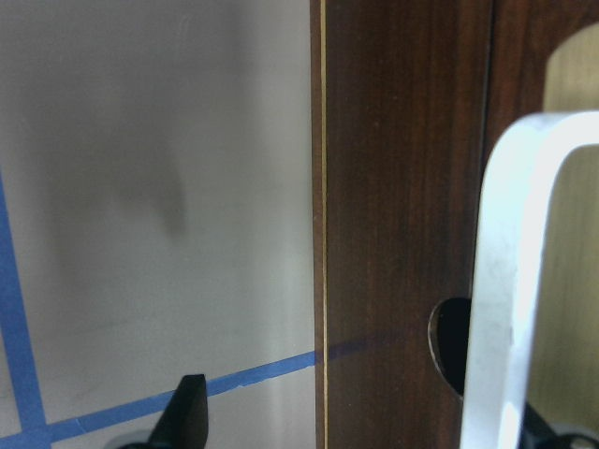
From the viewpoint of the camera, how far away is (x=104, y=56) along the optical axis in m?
0.186

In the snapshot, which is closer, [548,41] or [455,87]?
[548,41]

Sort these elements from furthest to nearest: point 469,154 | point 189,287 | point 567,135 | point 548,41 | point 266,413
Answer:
point 266,413
point 189,287
point 469,154
point 548,41
point 567,135

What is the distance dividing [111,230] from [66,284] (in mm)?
31

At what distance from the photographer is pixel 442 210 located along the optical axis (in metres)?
0.159

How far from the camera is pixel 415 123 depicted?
166 mm

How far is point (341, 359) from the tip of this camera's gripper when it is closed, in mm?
82

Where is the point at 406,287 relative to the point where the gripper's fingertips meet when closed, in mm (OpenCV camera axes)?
(32, -32, 22)

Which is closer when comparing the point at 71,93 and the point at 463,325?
the point at 463,325

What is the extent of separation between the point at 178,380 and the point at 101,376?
38 millimetres

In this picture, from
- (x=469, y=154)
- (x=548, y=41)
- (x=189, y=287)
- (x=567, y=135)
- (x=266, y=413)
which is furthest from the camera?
(x=266, y=413)

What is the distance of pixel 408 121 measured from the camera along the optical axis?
16.9 centimetres

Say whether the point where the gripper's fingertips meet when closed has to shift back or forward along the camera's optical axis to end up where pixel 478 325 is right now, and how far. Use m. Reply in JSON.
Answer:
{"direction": "back", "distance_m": 0.049}

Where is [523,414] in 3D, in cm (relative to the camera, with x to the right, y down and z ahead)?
(5.9, 5.0, 11.5)

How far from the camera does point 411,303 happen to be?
0.181 metres

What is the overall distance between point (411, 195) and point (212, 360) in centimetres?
14.2

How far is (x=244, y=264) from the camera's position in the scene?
0.236 meters

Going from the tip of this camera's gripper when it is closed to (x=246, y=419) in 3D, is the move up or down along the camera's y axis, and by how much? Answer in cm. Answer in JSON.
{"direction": "down", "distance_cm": 5.7}

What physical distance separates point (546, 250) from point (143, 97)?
6.75 inches

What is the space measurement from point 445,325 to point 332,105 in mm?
117

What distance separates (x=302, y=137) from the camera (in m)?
0.238

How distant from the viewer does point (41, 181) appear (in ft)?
0.604

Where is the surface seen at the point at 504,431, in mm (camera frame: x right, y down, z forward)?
(55, 55, 117)

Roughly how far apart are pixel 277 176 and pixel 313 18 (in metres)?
0.083

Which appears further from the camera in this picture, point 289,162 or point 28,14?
point 289,162

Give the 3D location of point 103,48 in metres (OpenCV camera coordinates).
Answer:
(-0.085, -0.076, 0.185)

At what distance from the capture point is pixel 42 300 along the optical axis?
0.193m
